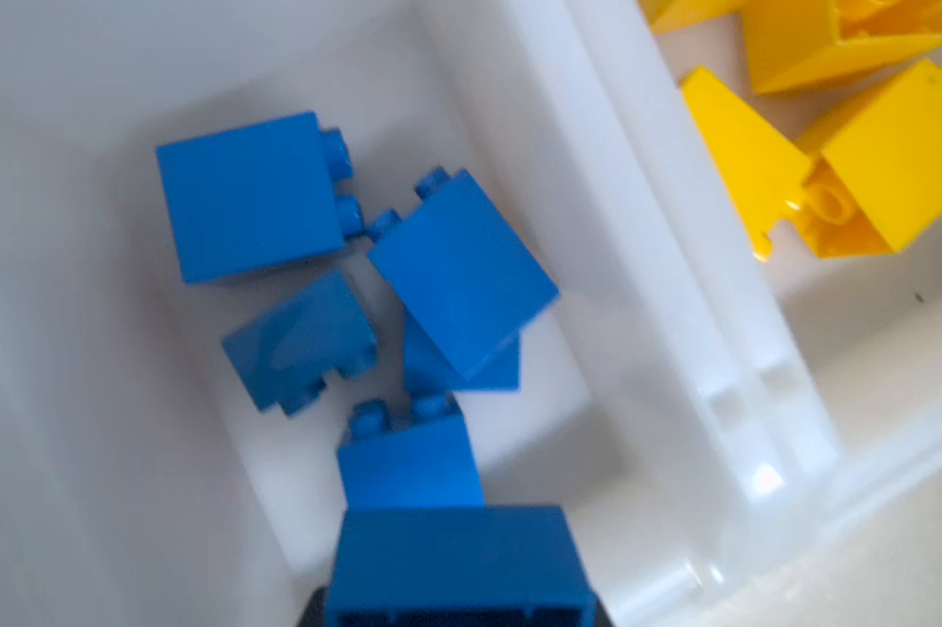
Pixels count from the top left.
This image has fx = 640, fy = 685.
### Which half of the frame is the better place to drop a tool that must not touch the small blue brick at pixel (311,336), right or left?
right

### Suppose you stand behind the camera facing the same way. Which shoulder, right or left, is the small blue brick at pixel (311,336) farther from?
right

